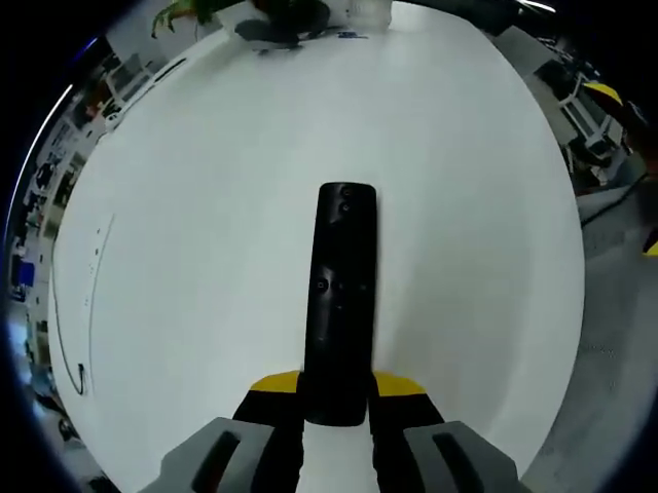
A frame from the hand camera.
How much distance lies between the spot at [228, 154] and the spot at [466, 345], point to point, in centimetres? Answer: Approximately 25.9cm.
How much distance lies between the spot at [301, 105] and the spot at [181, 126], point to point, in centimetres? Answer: Approximately 17.7cm.
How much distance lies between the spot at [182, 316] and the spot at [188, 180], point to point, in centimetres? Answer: Approximately 13.2cm.
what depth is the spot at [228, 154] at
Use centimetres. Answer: Close to 17.0cm.
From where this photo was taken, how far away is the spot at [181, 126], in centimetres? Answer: About 19.1cm.
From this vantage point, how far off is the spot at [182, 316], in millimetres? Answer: Looks like 140mm.
